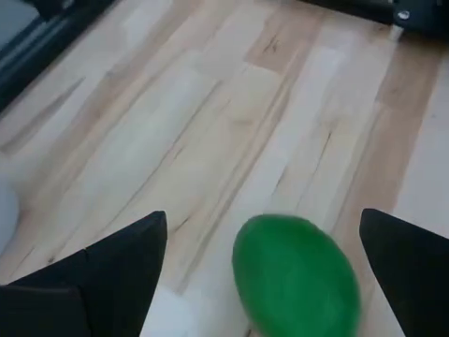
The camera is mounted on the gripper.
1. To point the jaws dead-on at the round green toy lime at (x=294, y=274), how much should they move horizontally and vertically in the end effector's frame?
right by 0.8 in / down by 1.9 in
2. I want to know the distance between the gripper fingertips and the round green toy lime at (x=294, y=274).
roughly 2.4 in
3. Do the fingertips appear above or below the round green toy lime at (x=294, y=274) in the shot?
above
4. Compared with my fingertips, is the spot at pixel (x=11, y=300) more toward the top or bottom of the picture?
bottom
